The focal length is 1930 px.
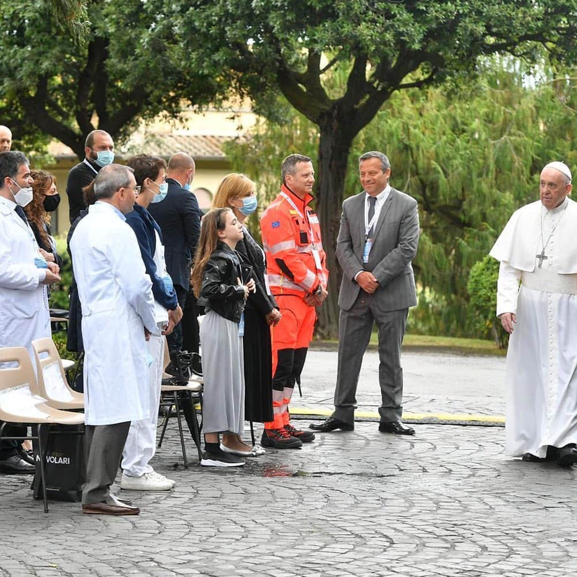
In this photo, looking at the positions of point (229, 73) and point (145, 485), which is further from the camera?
point (229, 73)

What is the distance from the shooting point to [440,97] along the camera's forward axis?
1746 inches

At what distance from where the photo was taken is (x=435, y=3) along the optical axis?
3087 cm

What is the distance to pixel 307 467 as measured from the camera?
13982mm

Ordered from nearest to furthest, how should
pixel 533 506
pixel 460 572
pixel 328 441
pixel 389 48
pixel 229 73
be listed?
pixel 460 572
pixel 533 506
pixel 328 441
pixel 389 48
pixel 229 73

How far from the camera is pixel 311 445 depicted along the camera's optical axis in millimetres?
15545

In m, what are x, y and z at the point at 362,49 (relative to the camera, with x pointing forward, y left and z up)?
(32.32, -1.24, 4.01)

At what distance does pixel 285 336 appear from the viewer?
15.6 m

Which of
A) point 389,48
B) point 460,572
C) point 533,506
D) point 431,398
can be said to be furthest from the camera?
point 389,48

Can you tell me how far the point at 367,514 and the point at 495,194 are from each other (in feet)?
102

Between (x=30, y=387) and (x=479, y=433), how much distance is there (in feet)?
18.6

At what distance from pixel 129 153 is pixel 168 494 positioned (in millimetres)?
44415

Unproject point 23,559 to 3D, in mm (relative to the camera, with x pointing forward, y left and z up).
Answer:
(9795, 1346, -1376)

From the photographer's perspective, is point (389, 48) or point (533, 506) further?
point (389, 48)

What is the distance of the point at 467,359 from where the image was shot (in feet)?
96.8

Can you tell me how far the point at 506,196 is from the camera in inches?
1638

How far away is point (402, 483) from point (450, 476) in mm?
560

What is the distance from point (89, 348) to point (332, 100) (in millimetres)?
25986

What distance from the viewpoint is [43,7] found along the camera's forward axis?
36.5m

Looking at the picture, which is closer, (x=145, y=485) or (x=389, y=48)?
(x=145, y=485)

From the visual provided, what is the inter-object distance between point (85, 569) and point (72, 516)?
195 cm

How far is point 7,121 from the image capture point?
47374 mm

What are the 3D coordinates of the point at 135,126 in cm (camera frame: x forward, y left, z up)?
(4782, 379, 402)
